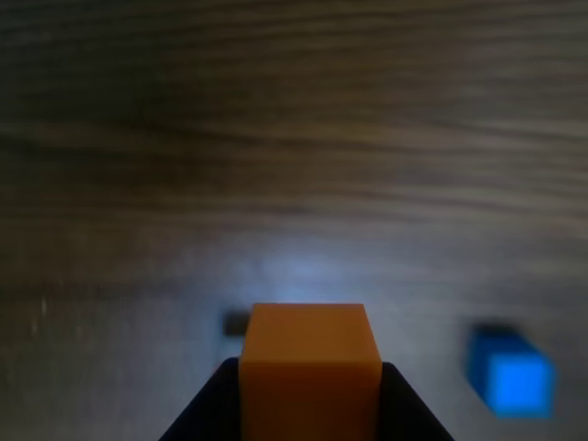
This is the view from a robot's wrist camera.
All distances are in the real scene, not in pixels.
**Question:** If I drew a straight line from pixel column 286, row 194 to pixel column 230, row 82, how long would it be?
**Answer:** 5.5 cm.

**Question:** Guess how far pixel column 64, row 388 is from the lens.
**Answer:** 22.3 cm.

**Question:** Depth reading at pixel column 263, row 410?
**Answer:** 8.1 cm.

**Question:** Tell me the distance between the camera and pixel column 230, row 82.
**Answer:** 20.3 cm.

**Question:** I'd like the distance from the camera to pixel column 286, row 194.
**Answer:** 21.1 cm.

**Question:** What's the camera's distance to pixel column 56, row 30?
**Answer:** 19.7 cm.

